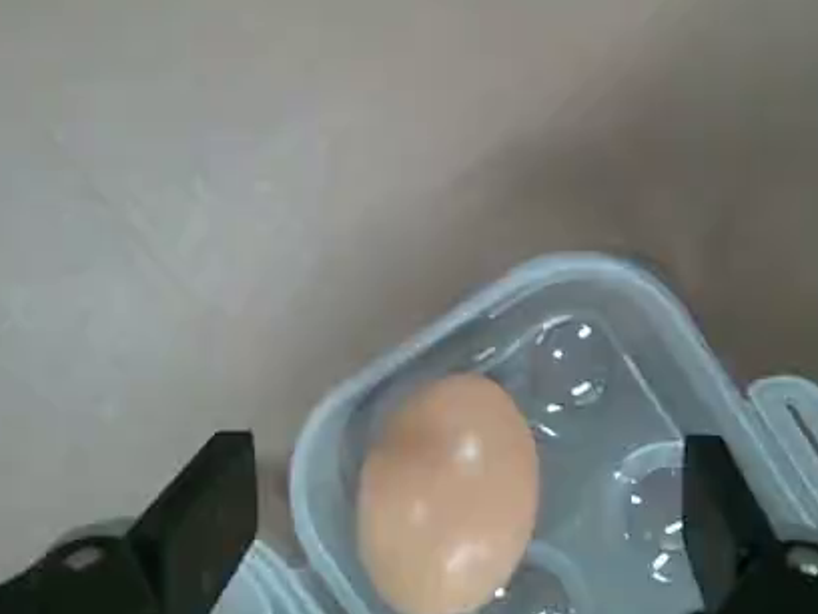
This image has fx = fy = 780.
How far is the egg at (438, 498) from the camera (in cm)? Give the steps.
True span ≈ 4.3 cm
Endpoints: (357, 498), (538, 498)
Apparent span = 538 - 357 = 181 px
Distance = focal length * true span / apparent span = 780 * 4.3 / 181 = 18.5 cm
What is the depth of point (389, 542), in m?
0.178
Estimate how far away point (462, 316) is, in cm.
19.6
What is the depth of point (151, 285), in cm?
20.7
